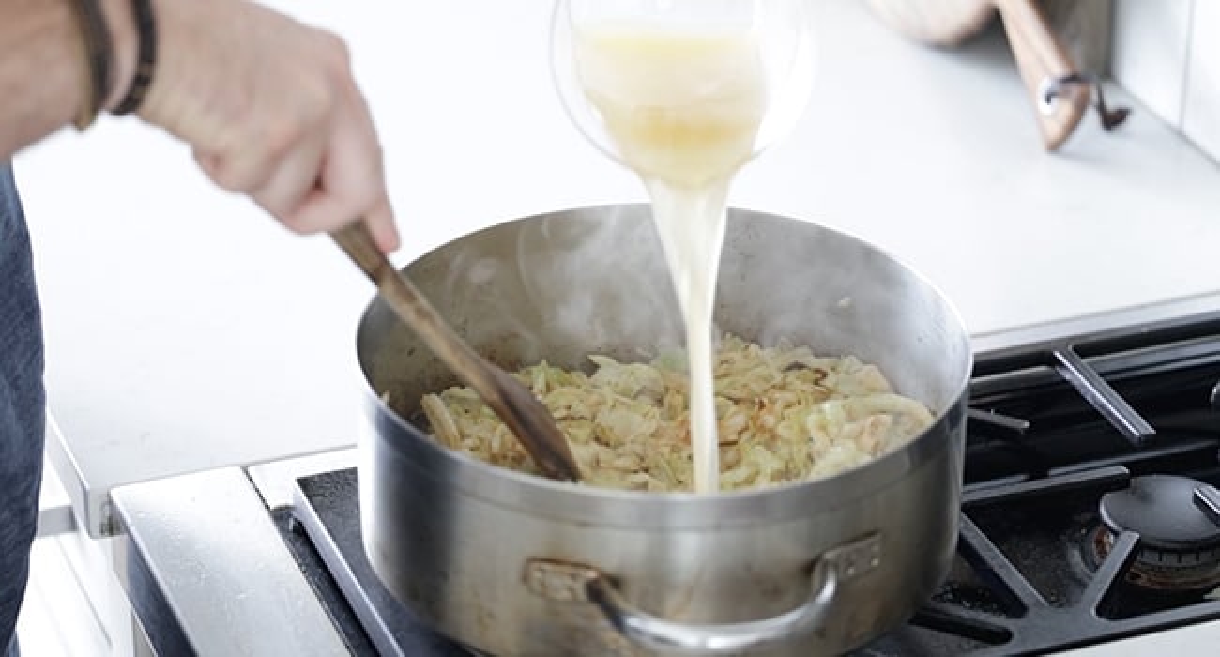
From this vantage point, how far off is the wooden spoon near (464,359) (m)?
Approx. 1.58 m
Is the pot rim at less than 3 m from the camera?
Yes
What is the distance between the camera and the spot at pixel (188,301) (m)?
Approx. 2.07 m
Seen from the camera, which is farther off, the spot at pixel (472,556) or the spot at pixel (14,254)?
The spot at pixel (14,254)
